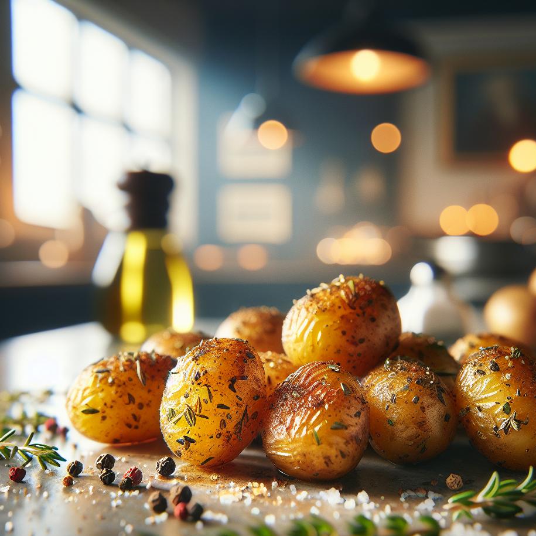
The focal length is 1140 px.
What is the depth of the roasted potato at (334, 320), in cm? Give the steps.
Edge pixels: (282, 326), (401, 326)
True size ≈ 5.1 cm
Size in pixels = 401 − 282 = 119 px
Depth = focal length × true size ÷ size in pixels = 1140 × 5.1 ÷ 119 = 48.9 cm
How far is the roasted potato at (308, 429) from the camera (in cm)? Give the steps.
Edge pixels: (315, 361), (314, 481)
True size ≈ 4.6 cm
Size in pixels = √((315 − 314)² + (481 − 361)²) = 120 px
Depth = focal length × true size ÷ size in pixels = 1140 × 4.6 ÷ 120 = 43.7 cm
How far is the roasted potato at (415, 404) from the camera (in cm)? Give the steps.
Edge pixels: (409, 360), (409, 463)
True size ≈ 4.1 cm
Size in pixels = 463 − 360 = 103 px
Depth = focal length × true size ÷ size in pixels = 1140 × 4.1 ÷ 103 = 45.4 cm
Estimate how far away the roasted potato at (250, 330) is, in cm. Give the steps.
Edge pixels: (215, 331), (281, 335)
True size ≈ 3.2 cm
Size in pixels = √((281 − 215)² + (335 − 331)²) = 66 px
Depth = focal length × true size ÷ size in pixels = 1140 × 3.2 ÷ 66 = 55.3 cm
